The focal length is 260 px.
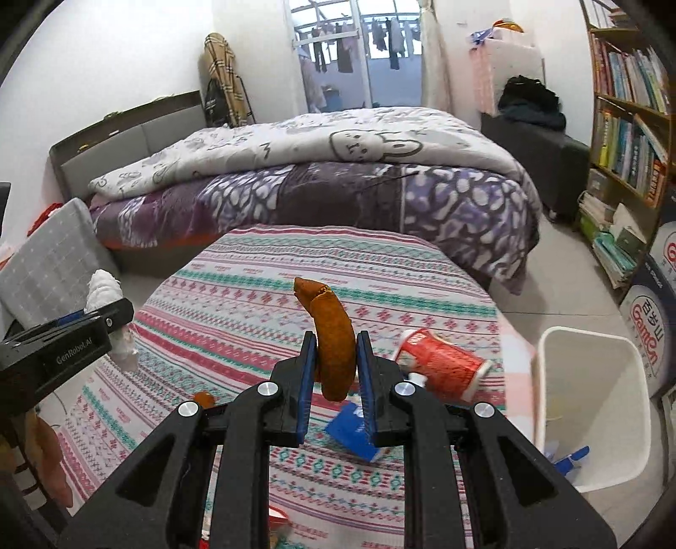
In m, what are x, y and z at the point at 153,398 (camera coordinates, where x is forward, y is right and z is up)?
(0.256, -0.249, -0.165)

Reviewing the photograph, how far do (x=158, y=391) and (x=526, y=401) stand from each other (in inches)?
17.83

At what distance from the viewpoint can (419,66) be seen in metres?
1.76

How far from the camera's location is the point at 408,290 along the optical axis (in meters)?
0.35

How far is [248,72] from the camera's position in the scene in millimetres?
2010

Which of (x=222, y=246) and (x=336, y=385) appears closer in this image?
(x=336, y=385)

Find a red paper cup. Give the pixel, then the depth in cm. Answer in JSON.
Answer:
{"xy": [439, 362], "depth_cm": 21.6}

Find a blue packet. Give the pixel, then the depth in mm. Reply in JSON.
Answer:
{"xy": [351, 430], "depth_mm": 208}

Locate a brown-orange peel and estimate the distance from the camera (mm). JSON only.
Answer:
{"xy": [332, 332], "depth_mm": 108}

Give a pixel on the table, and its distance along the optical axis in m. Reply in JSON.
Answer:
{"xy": [253, 305], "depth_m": 0.375}

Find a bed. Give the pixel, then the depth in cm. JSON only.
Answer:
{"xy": [317, 178], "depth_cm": 52.8}

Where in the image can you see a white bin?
(590, 406)

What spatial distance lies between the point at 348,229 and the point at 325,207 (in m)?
0.07

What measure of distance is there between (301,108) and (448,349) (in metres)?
2.75

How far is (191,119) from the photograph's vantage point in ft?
5.61

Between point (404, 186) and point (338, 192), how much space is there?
134 millimetres

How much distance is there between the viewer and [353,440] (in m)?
0.20

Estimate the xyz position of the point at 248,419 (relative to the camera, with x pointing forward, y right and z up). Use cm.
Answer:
(6.1, -2.5, -3.9)

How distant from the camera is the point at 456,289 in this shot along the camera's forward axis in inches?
13.84

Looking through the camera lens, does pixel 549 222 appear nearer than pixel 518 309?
No

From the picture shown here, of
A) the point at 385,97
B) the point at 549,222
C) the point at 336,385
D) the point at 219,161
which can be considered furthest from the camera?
the point at 385,97

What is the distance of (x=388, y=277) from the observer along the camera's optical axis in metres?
0.38

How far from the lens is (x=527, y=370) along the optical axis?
232 mm
